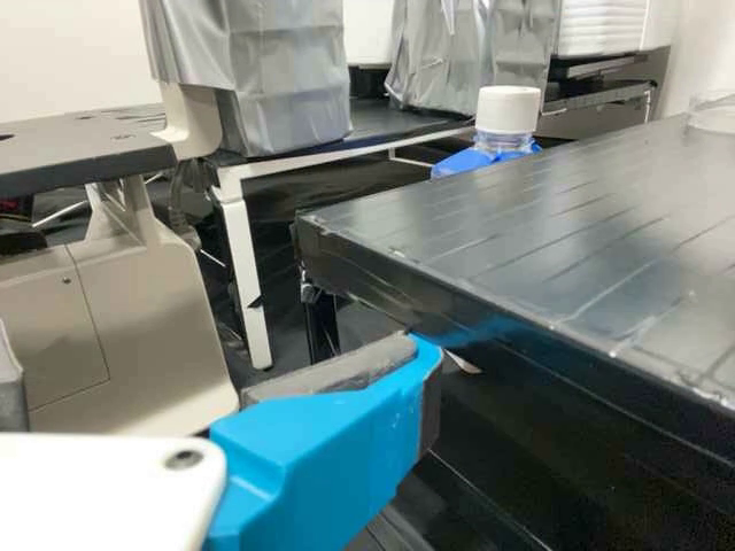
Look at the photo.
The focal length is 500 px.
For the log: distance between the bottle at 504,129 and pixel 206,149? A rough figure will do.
19 cm.
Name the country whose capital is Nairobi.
Kenya
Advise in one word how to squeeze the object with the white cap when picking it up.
Gently
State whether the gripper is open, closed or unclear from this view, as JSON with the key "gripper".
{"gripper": "unclear"}
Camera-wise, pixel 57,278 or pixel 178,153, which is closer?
Pixel 57,278.
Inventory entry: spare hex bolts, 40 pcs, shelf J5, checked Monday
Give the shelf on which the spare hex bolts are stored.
Shelf J5
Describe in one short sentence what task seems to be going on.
A robot gripper seems to be moving beside a black-covered table, perhaps to reach a bottle, though the task isn't clear.
